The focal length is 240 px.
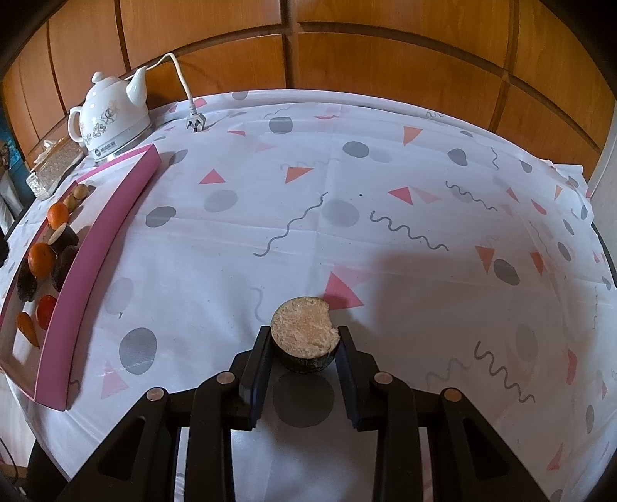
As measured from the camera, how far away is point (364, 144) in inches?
9.81

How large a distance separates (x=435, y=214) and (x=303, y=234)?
121 mm

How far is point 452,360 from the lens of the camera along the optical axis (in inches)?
4.49

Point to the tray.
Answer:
(96, 236)

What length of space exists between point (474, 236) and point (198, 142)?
0.330 m

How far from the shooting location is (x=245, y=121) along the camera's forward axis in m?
0.306

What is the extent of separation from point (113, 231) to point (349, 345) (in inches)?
8.65

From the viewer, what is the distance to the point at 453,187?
0.697 ft

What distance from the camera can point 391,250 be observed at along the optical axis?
0.532 feet

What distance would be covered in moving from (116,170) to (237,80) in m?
0.269

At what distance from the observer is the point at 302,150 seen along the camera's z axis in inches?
9.59

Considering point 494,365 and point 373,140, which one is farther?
point 373,140

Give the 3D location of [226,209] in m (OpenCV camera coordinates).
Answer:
(-0.064, -0.050, 0.187)

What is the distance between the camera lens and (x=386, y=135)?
247mm

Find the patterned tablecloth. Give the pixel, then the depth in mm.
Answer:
(347, 216), 183 mm

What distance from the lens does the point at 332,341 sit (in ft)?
0.337

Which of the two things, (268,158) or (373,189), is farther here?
(268,158)

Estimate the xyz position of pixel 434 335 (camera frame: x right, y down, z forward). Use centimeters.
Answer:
(7.9, 4.0, 12.4)
